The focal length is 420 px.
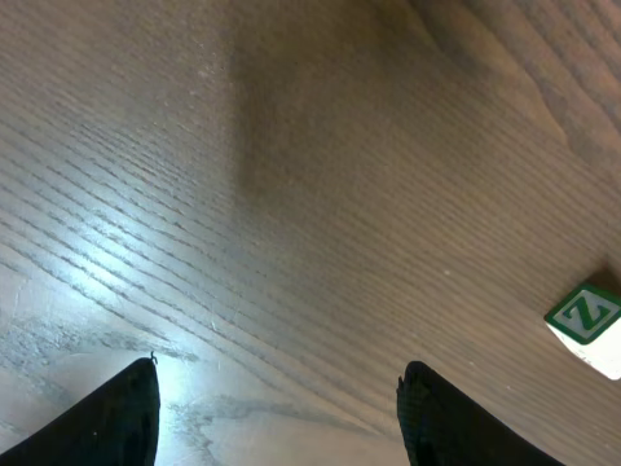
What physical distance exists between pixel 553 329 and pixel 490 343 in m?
0.034

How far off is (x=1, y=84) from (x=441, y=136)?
188 mm

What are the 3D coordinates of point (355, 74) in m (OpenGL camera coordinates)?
(0.019, 0.069, -0.184)

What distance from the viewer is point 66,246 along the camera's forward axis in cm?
17.7

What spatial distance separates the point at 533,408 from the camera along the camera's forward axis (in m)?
0.255

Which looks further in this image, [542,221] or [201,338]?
[542,221]

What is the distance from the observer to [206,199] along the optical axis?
18.5cm

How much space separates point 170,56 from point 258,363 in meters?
0.148

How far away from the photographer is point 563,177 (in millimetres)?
218

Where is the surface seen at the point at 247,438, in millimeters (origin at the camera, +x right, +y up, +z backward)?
(-34, -110, -222)

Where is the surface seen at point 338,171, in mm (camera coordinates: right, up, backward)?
(12, 28, -193)

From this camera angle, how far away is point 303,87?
0.592 feet

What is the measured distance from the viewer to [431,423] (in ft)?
0.255

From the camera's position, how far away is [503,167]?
21.0 cm

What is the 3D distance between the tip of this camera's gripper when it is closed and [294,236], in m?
0.107

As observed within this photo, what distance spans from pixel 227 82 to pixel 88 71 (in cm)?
5.5

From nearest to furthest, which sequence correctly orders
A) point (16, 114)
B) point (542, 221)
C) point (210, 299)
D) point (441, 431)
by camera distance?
point (441, 431) < point (16, 114) < point (210, 299) < point (542, 221)

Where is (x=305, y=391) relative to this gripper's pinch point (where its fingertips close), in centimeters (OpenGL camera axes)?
(0.5, -5.0, -12.7)

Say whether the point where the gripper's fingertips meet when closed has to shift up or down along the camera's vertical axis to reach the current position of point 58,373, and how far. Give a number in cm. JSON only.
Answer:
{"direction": "down", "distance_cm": 3.4}

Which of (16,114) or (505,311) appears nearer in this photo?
(16,114)

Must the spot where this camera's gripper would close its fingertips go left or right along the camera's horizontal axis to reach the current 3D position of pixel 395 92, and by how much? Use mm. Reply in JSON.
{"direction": "right", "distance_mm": 45}

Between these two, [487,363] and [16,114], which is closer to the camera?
[16,114]

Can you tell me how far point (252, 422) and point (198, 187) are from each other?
128mm

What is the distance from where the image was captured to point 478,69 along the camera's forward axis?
19.4 centimetres

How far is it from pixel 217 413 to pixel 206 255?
0.284 feet

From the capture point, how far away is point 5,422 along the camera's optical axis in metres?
0.193

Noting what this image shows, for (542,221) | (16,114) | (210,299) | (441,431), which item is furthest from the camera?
(542,221)
